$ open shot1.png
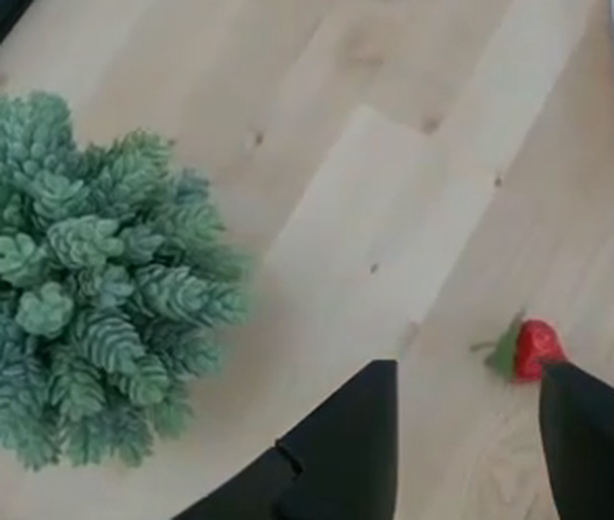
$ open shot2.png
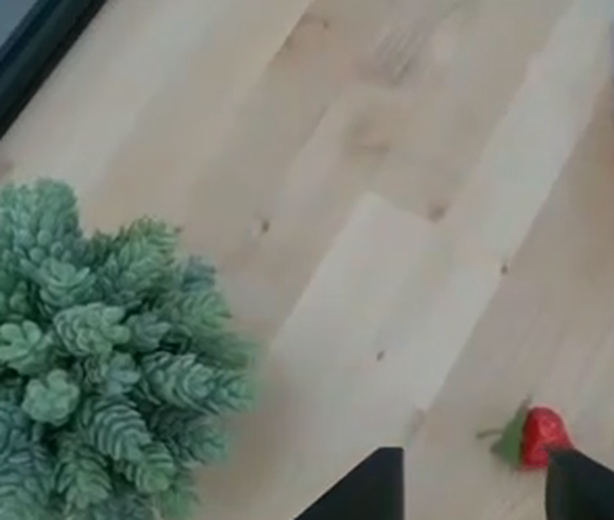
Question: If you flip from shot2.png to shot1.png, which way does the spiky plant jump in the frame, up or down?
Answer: Up

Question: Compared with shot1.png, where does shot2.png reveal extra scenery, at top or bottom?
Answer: Top

